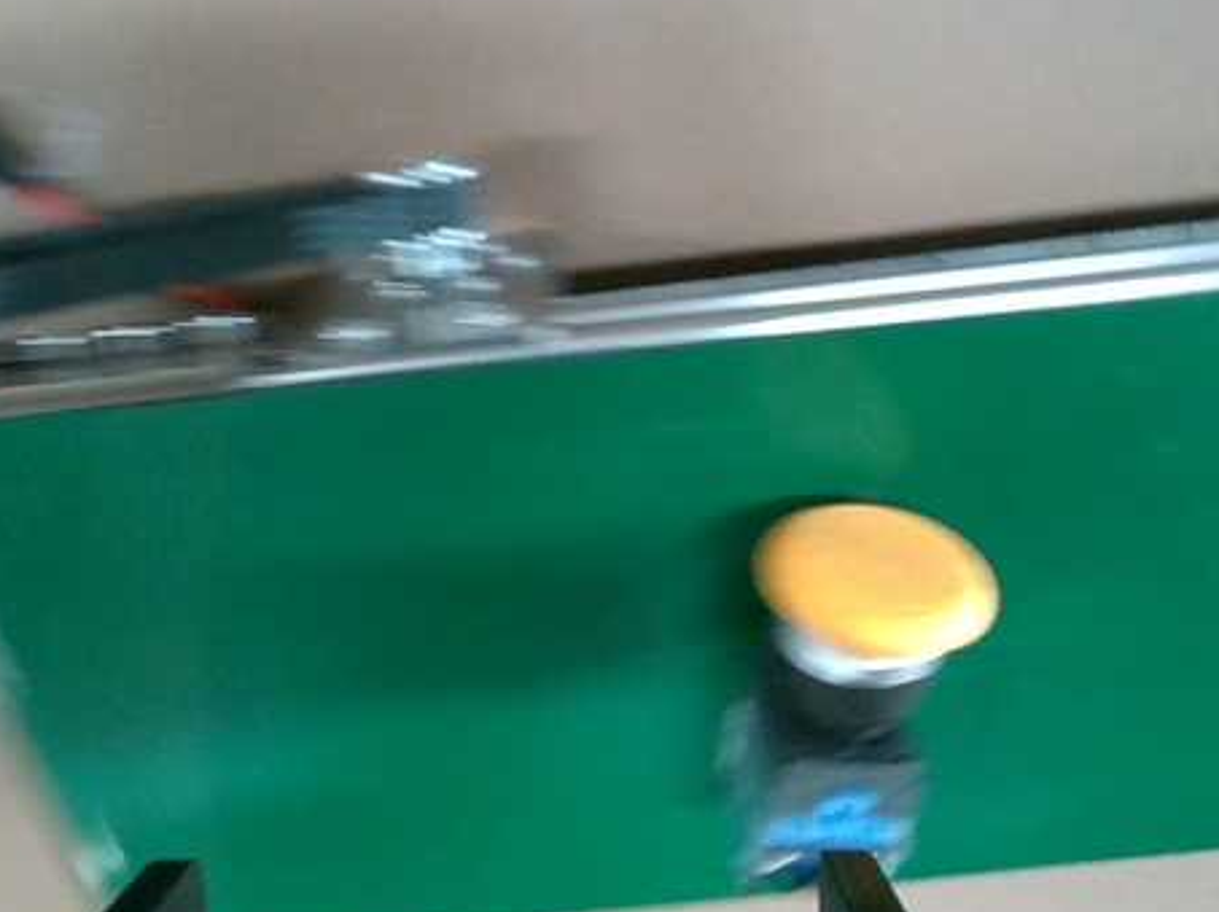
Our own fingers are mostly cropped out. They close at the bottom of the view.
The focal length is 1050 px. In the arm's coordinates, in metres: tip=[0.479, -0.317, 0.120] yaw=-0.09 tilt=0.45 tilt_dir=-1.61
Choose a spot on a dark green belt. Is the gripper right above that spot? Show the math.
Dark green belt: at (388, 638)
Going straight down, the gripper lands at: (524, 640)
Offset right in the image ≈ -0.027 m
Offset up in the image ≈ 0.001 m
Image right, in the arm's axes = (cos(yaw), sin(yaw)) = (cos(-0.09), sin(-0.09)) = (0.996, -0.090)
Image up, in the arm's axes = (-sin(yaw), cos(yaw)) = (0.090, 0.996)
Move = offset right × image right + offset up × image up = -0.027 × (0.996, -0.090) + 0.001 × (0.090, 0.996) = (-0.027, 0.003) m
Goal = tip + move = (0.479, -0.317) + (-0.027, 0.003) = (0.452, -0.314) m
Length of the move = √((-0.027)² + 0.003²) = 0.027 m
Lined up (within 0.02 m)? 0.027 ≥ 0.02, so no
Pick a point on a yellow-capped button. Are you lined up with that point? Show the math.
Yellow-capped button: at (870, 587)
Going straight down, the gripper lands at: (524, 640)
Offset right in the image ≈ 0.067 m
Offset up in the image ≈ 0.019 m
Image right, in the arm's axes = (cos(yaw), sin(yaw)) = (cos(-0.09), sin(-0.09)) = (0.996, -0.090)
Image up, in the arm's axes = (-sin(yaw), cos(yaw)) = (0.090, 0.996)
Move = offset right × image right + offset up × image up = 0.067 × (0.996, -0.090) + 0.019 × (0.090, 0.996) = (0.068, 0.013) m
Goal = tip + move = (0.479, -0.317) + (0.068, 0.013) = (0.547, -0.304) m
Length of the move = √(0.068² + 0.013²) = 0.069 m
Lined up (within 0.02 m)? 0.069 ≥ 0.02, so no
